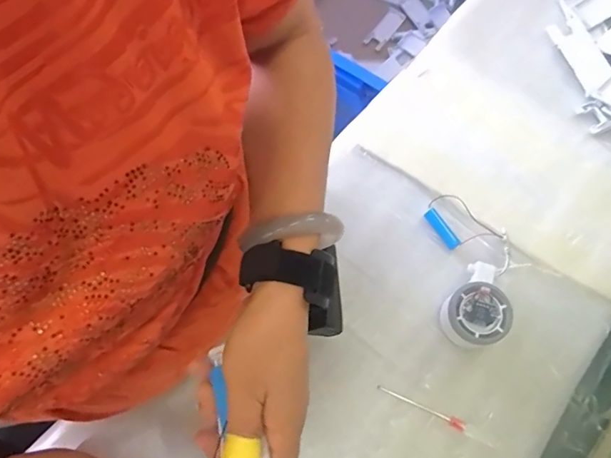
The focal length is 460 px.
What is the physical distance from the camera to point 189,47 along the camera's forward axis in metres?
0.207

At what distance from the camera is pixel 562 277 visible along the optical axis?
0.476 metres

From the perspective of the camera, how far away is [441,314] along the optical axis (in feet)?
1.551

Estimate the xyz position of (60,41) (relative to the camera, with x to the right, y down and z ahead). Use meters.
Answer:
(-0.092, -0.071, 0.180)

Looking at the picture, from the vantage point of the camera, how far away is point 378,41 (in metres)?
0.915

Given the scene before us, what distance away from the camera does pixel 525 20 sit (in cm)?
57.2

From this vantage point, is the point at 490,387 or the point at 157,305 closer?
the point at 157,305

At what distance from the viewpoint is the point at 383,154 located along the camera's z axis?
0.529 metres

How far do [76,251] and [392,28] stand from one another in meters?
0.863

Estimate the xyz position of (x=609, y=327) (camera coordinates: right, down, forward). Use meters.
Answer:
(0.315, 0.102, 0.461)

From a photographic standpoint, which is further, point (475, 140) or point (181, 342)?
point (475, 140)

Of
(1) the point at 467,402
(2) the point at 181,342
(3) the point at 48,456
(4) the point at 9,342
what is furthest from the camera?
(1) the point at 467,402

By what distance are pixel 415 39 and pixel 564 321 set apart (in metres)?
0.631

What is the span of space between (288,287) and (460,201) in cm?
29.0

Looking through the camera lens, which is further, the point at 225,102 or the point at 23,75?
the point at 225,102

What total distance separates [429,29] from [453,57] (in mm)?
374

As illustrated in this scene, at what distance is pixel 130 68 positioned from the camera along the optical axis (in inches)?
7.74

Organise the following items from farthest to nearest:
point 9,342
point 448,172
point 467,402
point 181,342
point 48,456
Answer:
point 448,172 → point 467,402 → point 181,342 → point 48,456 → point 9,342

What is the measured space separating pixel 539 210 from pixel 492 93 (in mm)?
154

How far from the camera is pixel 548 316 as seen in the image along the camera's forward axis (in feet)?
1.526

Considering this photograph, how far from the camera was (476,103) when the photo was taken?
0.542 m

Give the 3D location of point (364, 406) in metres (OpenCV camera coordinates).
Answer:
(0.058, 0.175, 0.452)

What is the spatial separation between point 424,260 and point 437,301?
47 millimetres
